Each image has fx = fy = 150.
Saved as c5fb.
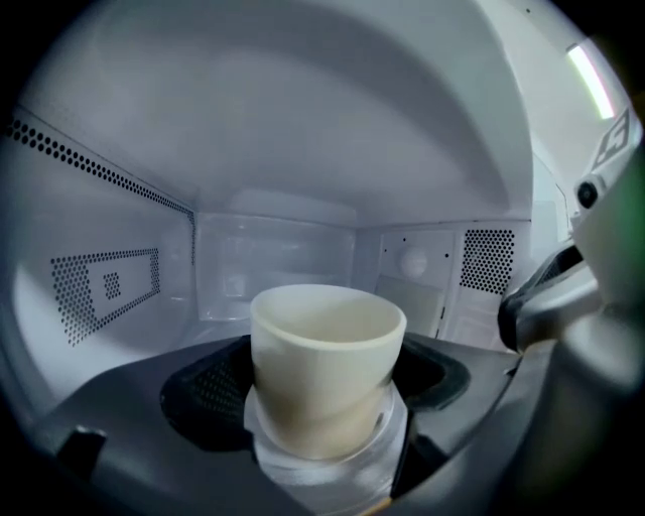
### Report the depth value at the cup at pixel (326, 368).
Approximately 5.1 cm

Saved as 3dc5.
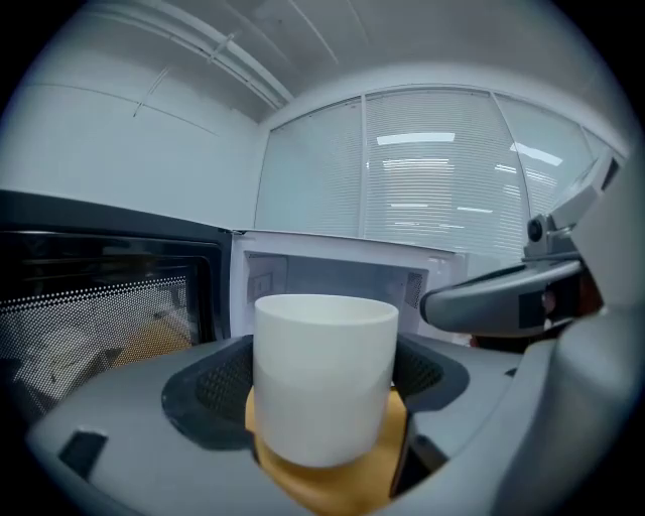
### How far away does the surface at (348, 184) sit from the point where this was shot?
Approximately 106.2 cm

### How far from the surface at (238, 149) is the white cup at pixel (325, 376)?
Approximately 222.9 cm

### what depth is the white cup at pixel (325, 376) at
Approximately 4.9 cm

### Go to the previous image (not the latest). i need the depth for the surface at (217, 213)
Approximately 21.1 cm

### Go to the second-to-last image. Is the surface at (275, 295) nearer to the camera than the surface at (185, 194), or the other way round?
The surface at (275, 295)

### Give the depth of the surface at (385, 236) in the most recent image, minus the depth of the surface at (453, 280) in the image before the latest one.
81.1 cm

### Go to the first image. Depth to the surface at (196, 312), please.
Approximately 20.0 cm

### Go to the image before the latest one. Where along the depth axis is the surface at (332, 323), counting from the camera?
Approximately 10.0 cm

